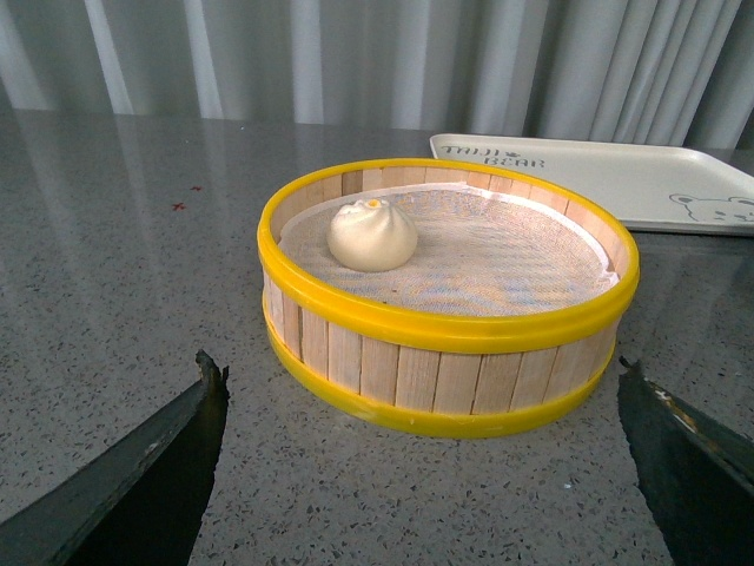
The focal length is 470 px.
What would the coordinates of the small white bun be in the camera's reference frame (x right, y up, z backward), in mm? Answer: [-2, 32, -287]
